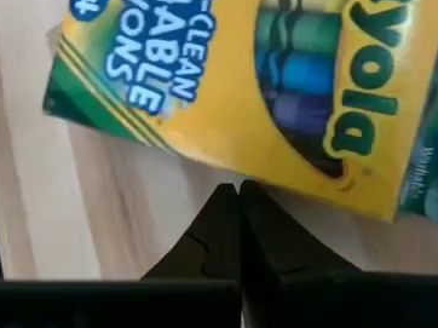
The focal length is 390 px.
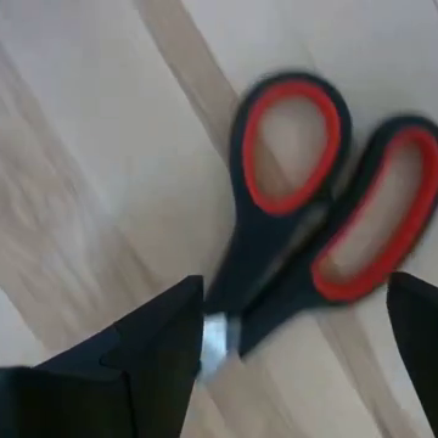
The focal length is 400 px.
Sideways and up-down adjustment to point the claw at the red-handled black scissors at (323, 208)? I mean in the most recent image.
Right 1.3cm, up 1.1cm
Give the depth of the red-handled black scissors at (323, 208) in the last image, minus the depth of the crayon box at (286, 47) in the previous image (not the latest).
6.3cm
